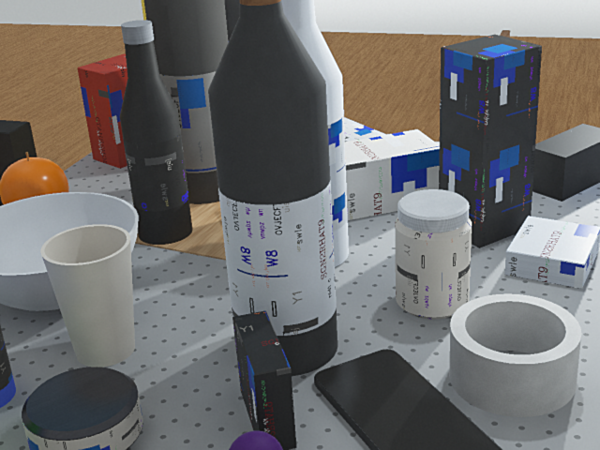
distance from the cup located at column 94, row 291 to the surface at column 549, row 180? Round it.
21 in or so.
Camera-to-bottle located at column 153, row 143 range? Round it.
The depth is 35 in.
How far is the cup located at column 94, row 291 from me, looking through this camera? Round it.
Estimated at 27 in.
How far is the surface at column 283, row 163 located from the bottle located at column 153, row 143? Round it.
Close to 11 in.
